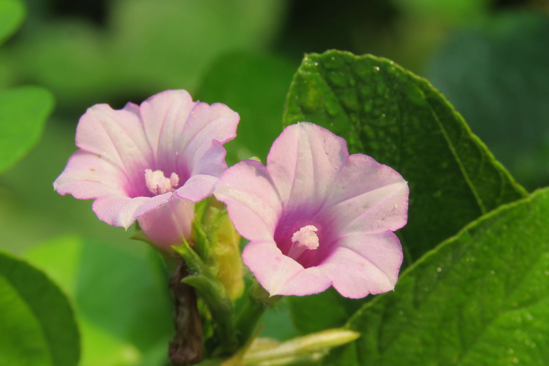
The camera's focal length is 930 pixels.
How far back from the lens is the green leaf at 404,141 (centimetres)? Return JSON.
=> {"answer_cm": 9.3}
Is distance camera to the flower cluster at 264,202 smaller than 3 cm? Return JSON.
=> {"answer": false}
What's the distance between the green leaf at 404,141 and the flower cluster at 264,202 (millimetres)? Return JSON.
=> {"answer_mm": 19}
